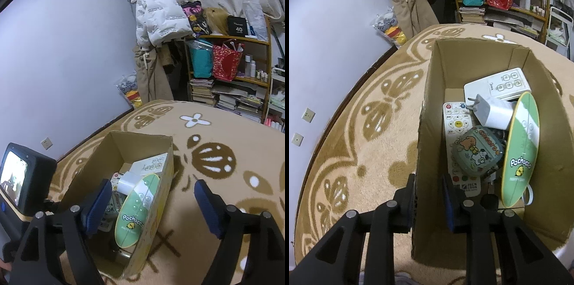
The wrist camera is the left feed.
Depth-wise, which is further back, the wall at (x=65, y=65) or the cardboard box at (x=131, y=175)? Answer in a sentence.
The wall is deeper.

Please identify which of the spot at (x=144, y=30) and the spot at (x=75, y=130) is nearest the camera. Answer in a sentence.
The spot at (x=144, y=30) sits closer.

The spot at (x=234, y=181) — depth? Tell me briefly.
Approximately 23.4cm.

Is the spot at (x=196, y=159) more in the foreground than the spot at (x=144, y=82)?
yep

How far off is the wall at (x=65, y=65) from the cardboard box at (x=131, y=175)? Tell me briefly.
Around 110.7cm, point to point.

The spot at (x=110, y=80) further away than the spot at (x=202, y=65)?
yep

